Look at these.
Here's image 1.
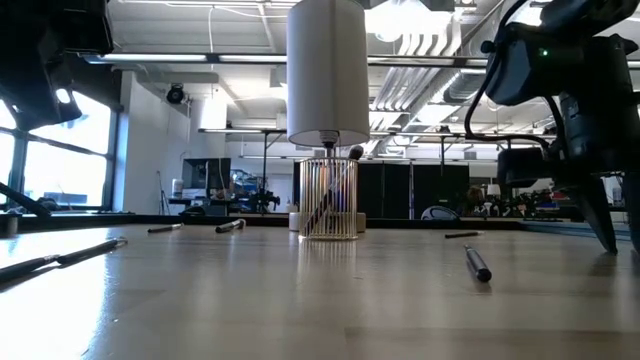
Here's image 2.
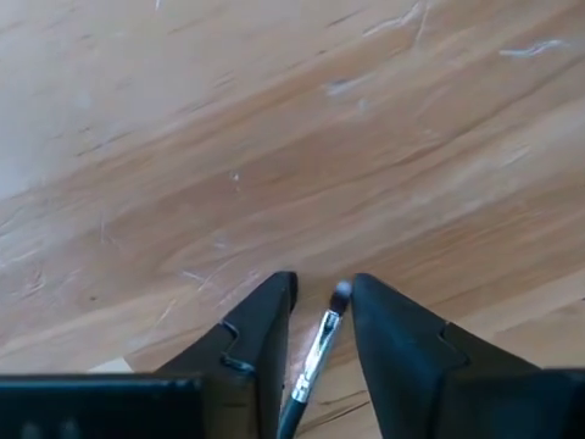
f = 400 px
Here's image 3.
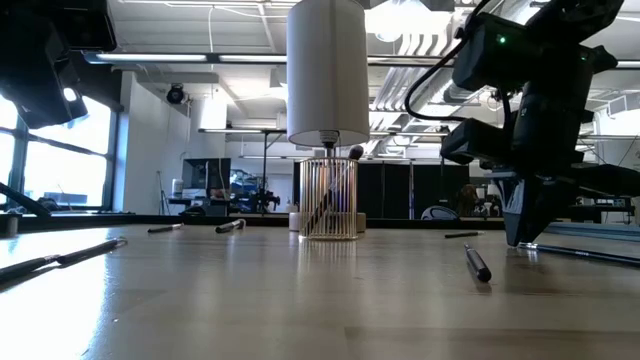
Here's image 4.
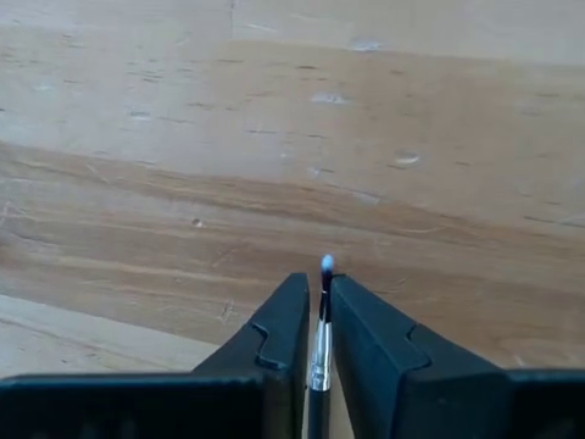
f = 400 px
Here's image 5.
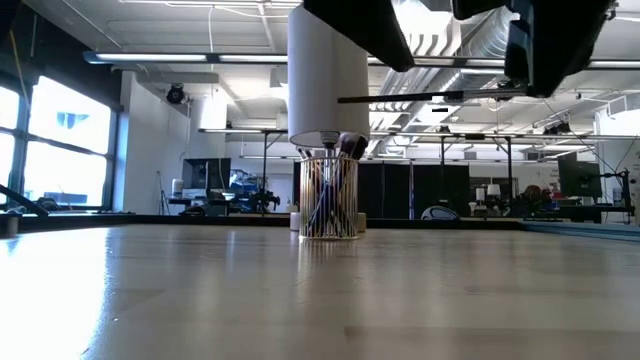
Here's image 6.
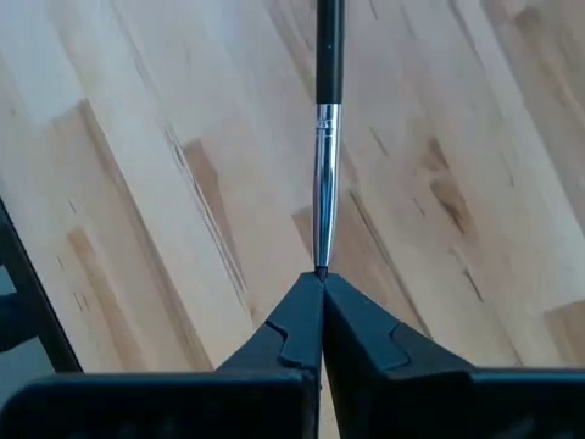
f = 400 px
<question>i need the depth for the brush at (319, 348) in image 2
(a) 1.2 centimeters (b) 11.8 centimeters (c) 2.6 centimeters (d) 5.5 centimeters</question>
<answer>(b) 11.8 centimeters</answer>
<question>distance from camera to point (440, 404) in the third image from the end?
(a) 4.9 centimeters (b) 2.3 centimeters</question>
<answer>(a) 4.9 centimeters</answer>
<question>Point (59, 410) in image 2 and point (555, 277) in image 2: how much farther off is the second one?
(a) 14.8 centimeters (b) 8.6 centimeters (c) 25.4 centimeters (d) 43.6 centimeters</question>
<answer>(b) 8.6 centimeters</answer>
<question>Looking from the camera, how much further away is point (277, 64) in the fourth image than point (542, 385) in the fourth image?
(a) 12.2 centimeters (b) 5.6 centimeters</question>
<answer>(b) 5.6 centimeters</answer>
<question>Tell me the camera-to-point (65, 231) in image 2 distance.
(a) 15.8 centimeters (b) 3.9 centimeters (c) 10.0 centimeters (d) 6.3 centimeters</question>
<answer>(c) 10.0 centimeters</answer>
